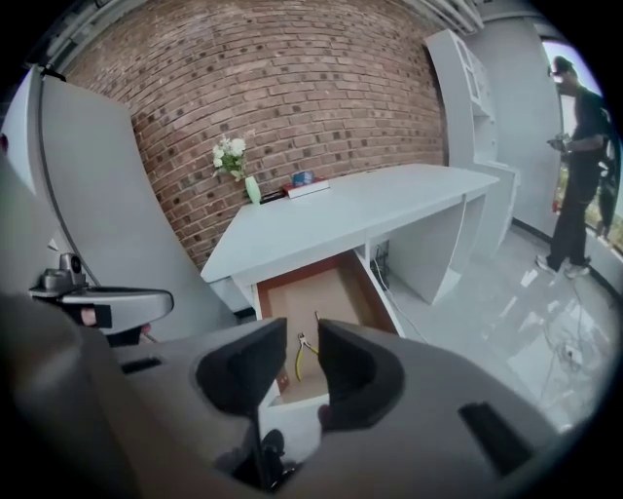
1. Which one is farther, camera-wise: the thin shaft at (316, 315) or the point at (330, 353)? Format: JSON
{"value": "thin shaft at (316, 315)"}
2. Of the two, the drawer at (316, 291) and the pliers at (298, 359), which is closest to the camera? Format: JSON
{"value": "pliers"}
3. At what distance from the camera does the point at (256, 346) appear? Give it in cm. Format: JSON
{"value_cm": 7}
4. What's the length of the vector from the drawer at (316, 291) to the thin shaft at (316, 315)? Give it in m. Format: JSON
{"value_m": 0.07}
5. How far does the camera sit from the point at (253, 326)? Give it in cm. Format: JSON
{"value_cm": 9}
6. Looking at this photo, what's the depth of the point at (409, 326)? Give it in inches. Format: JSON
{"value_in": 26}
